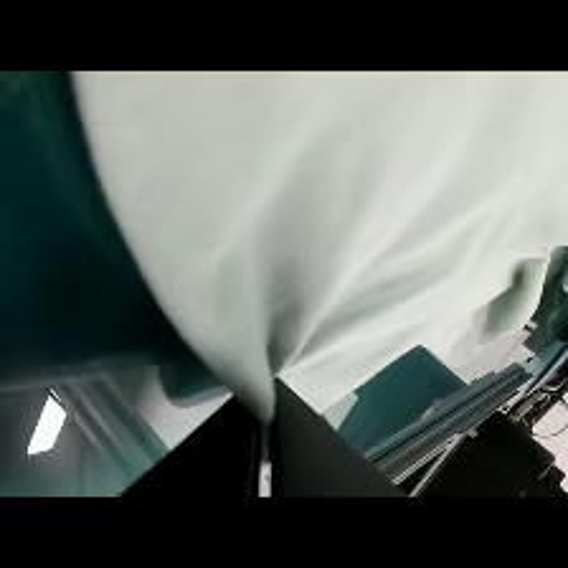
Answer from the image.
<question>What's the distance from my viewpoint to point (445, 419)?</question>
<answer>about 54.6 cm</answer>
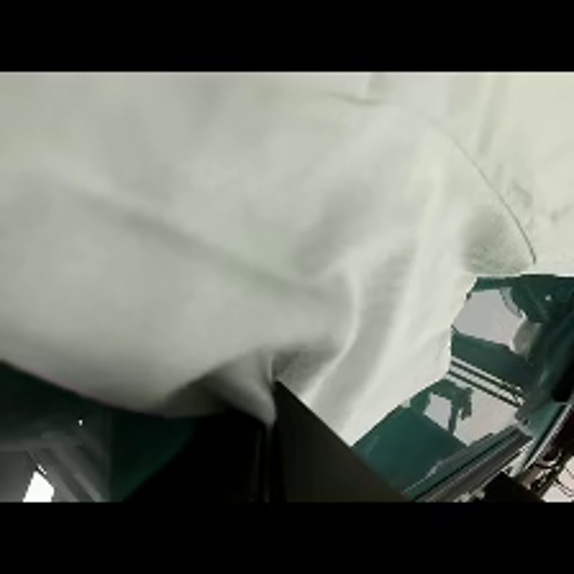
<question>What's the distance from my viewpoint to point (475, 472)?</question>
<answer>about 57.4 cm</answer>
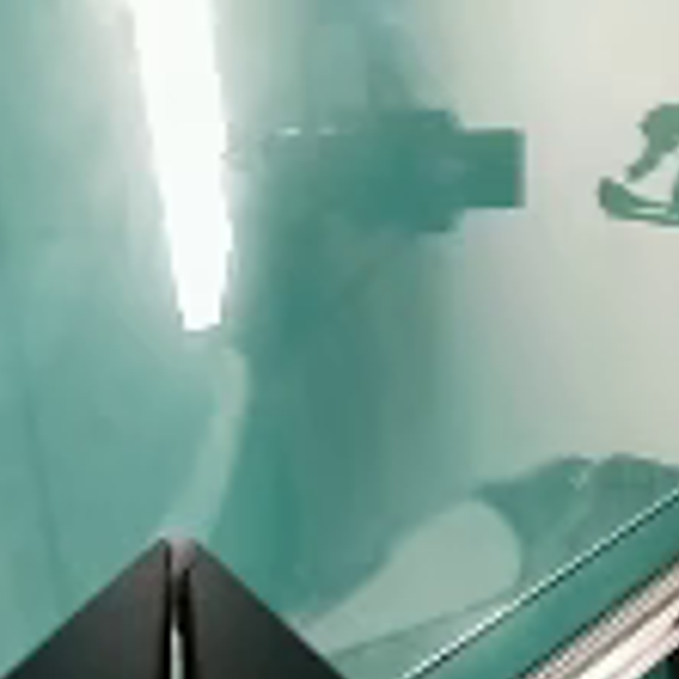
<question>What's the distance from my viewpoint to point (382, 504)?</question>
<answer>about 49.1 cm</answer>
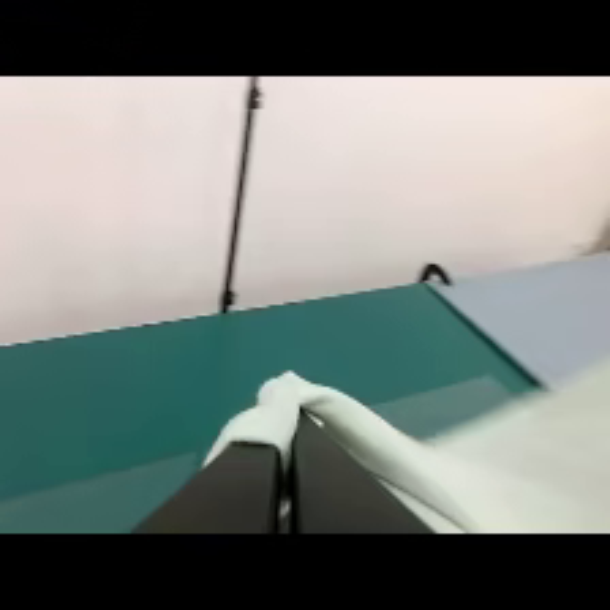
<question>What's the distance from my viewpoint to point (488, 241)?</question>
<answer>about 226.5 cm</answer>
